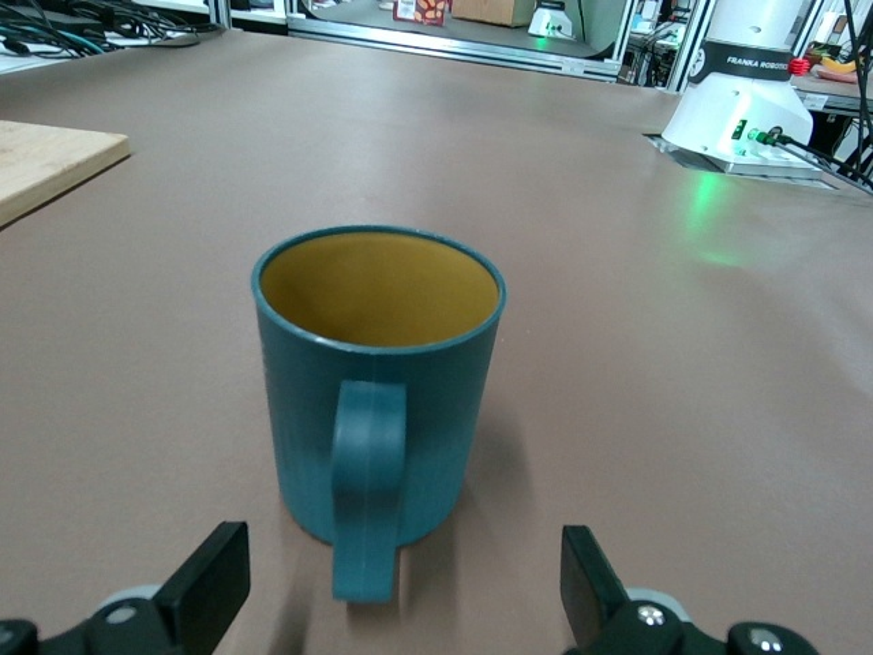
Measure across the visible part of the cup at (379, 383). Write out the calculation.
Actual size: about 12.8 cm
Endpoints: (379, 227), (379, 601)
Size in the image = 601 - 227 = 374 px
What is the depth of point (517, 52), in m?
1.809
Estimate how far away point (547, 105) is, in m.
0.976
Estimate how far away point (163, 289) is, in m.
0.320
